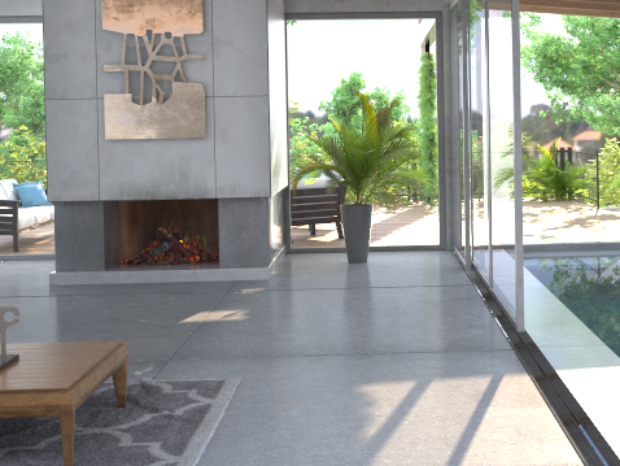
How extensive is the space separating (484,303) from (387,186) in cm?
391

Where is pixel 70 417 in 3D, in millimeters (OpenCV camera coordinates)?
(-995, 767, 5061)

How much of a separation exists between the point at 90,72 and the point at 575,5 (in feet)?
32.9

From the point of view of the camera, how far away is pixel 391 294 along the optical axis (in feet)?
32.0

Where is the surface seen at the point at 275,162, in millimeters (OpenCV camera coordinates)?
(-331, -687, 11333)

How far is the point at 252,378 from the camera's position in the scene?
674 cm

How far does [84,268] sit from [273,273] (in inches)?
68.9

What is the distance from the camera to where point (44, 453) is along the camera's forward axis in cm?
535

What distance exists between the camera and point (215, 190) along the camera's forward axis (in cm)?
1085

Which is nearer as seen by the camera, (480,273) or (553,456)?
(553,456)

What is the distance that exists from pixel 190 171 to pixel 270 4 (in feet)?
5.80

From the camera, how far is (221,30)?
10704mm

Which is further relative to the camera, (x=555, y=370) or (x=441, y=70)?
(x=441, y=70)

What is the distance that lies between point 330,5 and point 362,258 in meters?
2.90

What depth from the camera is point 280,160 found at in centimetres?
1196

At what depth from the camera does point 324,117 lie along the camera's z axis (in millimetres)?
12872

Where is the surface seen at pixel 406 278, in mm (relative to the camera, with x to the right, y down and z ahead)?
(896, 420, 10681)

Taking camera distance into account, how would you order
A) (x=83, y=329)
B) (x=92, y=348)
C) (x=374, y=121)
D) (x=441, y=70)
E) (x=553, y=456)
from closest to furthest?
(x=553, y=456) < (x=92, y=348) < (x=83, y=329) < (x=374, y=121) < (x=441, y=70)

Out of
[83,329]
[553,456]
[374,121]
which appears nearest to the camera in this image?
[553,456]

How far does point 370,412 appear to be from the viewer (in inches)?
230

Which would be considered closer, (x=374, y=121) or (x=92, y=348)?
(x=92, y=348)

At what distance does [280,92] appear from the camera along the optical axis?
12071mm

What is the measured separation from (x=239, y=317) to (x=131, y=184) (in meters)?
2.56
